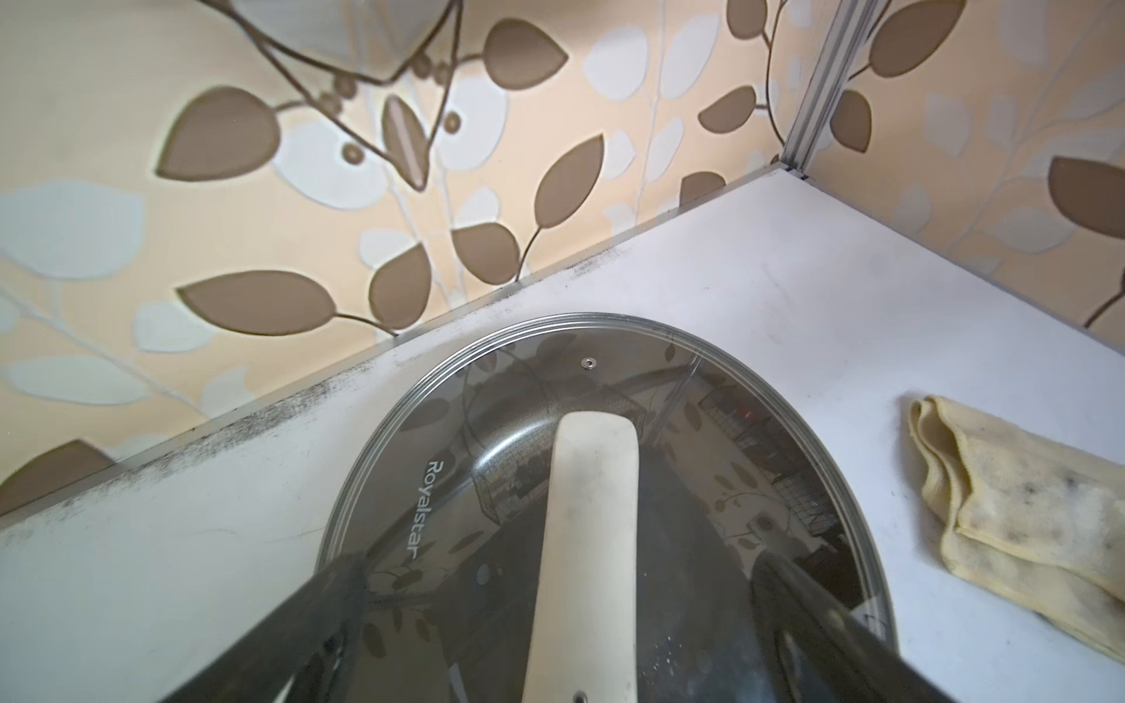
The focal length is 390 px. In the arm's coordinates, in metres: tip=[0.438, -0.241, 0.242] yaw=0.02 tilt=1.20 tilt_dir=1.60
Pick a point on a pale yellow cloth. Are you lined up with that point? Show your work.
Pale yellow cloth: pixel (1025, 499)
Going straight down, the gripper lands at: (568, 670)
Gap right in the image ≈ 0.336 m
Gap up in the image ≈ 0.087 m
Image right, in the arm's axes = (cos(yaw), sin(yaw)) = (cos(0.02), sin(0.02)) = (1.000, 0.020)
Image up, in the arm's axes = (-sin(yaw), cos(yaw)) = (-0.020, 1.000)
Move = gap right × image right + gap up × image up = 0.336 × (1.000, 0.020) + 0.087 × (-0.020, 1.000) = (0.334, 0.094) m
Goal = tip + move = (0.438, -0.241) + (0.334, 0.094) = (0.772, -0.147) m
Length of the move = √(0.334² + 0.094²) = 0.347 m
Lined up (within 0.02 m)? 0.347 ≥ 0.02, so no
